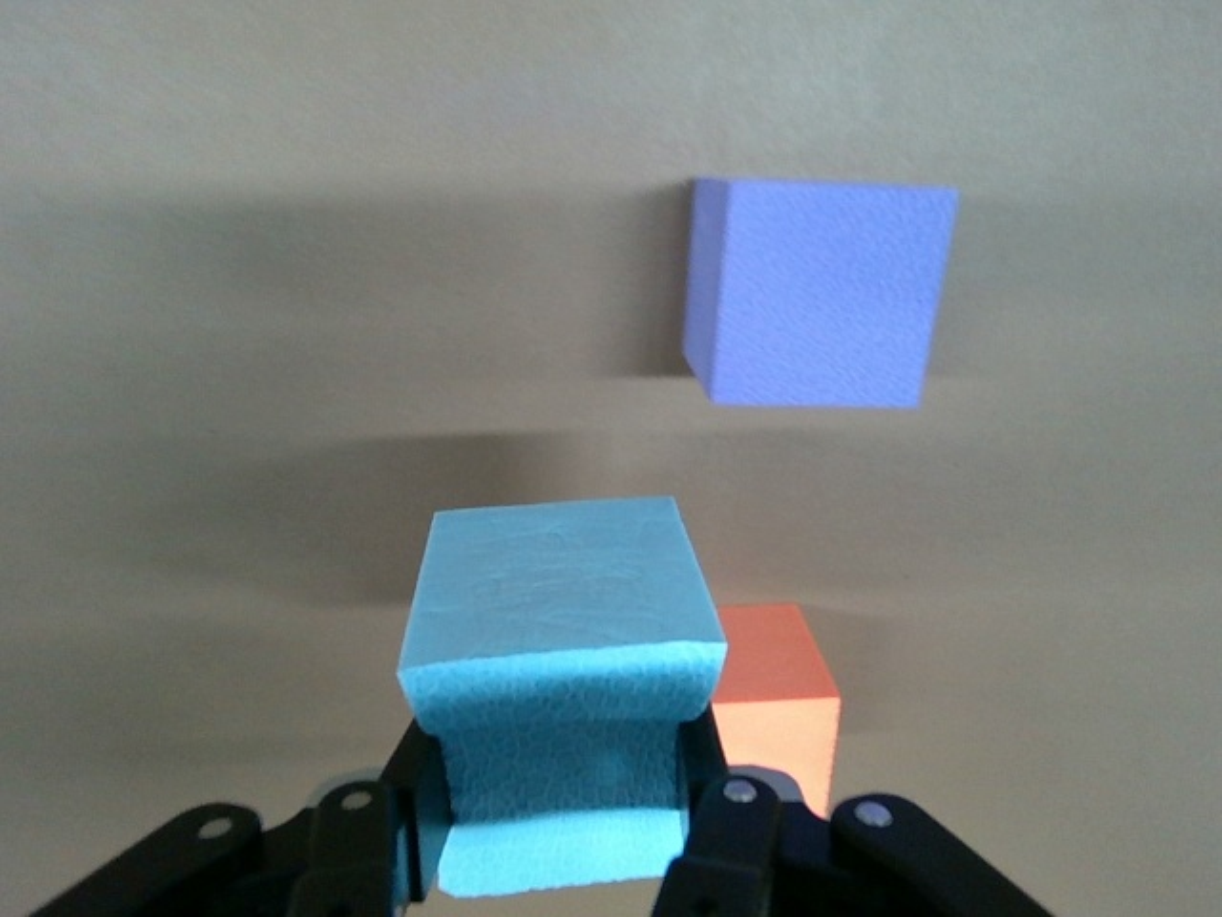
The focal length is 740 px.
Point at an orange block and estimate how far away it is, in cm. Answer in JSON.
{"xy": [774, 698], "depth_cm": 26.6}
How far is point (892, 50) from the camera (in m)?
0.234
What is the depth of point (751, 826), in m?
0.107
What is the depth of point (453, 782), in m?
0.138
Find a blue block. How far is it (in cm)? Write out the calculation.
Position in the image: (812, 276)
Endpoints: (815, 406), (824, 184)
Apparent size = sqrt((824 - 815)^2 + (406 - 184)^2) = 222 px
True size: about 5.9 cm
Depth = focal length * true size / apparent size = 740 * 5.9 / 222 = 19.7 cm
